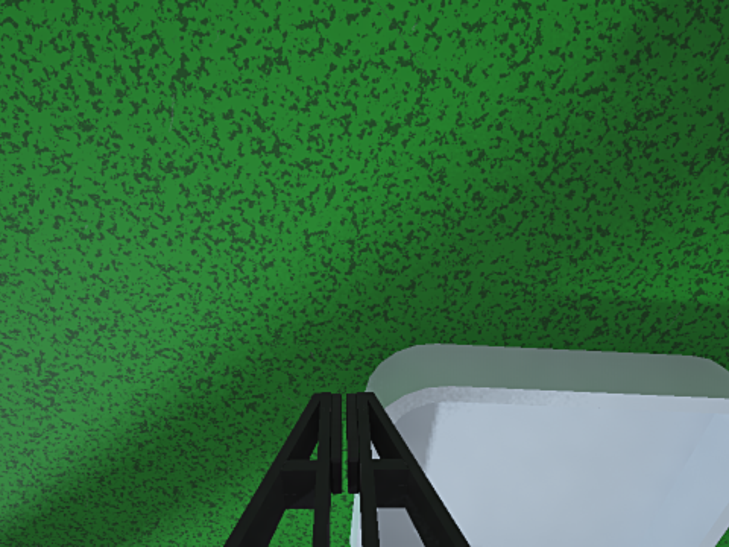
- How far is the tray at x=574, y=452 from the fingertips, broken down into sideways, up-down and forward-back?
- 10.1cm right; 8.7cm down; 6.2cm forward
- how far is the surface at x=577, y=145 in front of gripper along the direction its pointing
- Roughly 6.8cm
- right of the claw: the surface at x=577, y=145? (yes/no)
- Yes
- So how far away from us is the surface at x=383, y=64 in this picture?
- Roughly 12.2cm
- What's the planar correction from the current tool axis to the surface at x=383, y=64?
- 1.2cm right; 6.4cm up
